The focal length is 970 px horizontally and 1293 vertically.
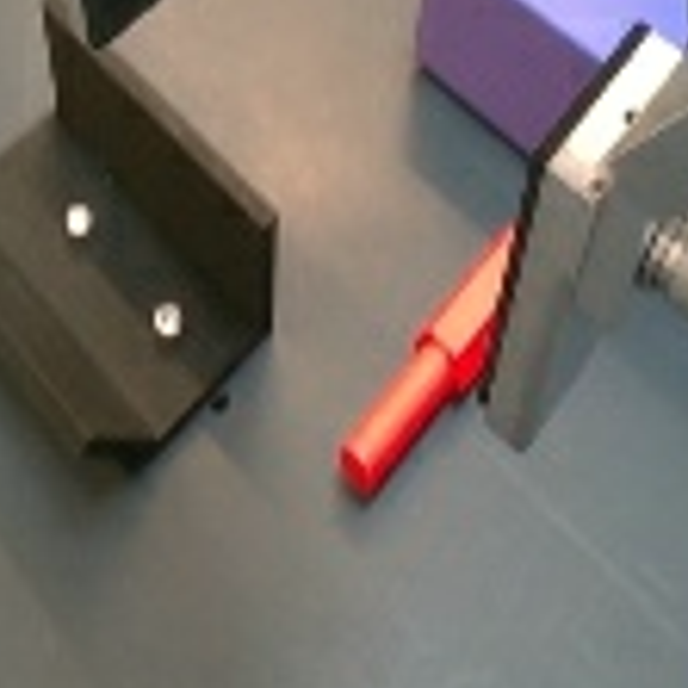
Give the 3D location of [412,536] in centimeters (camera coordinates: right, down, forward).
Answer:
(2.2, 4.8, 32.6)

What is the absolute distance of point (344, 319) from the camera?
0.363m

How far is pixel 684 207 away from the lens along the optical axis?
0.105m

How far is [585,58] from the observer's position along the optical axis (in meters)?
0.361

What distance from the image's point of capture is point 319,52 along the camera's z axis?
0.426m

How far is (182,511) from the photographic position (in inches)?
12.69

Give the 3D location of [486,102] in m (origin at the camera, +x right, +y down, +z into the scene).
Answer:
(0.058, -0.074, 0.405)

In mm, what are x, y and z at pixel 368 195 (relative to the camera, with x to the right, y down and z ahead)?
(9, -45, 391)

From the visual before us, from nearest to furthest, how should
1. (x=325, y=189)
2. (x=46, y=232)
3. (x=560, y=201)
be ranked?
(x=560, y=201) < (x=46, y=232) < (x=325, y=189)

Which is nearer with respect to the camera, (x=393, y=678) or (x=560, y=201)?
(x=560, y=201)

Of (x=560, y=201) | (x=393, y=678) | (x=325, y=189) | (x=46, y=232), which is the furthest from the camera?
(x=325, y=189)

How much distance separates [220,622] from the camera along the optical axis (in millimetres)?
306

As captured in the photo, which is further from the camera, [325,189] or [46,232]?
[325,189]

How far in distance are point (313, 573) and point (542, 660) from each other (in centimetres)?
7.5

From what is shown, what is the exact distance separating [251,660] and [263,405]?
0.072 metres

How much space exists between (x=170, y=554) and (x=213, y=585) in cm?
1.7

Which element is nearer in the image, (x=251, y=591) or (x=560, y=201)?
(x=560, y=201)

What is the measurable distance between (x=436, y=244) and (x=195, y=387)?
107mm

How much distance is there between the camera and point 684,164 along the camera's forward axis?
0.103 meters

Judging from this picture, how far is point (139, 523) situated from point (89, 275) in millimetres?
77

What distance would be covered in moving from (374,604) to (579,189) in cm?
21.9

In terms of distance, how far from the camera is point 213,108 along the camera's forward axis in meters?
0.406

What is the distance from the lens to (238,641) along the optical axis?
30.4cm
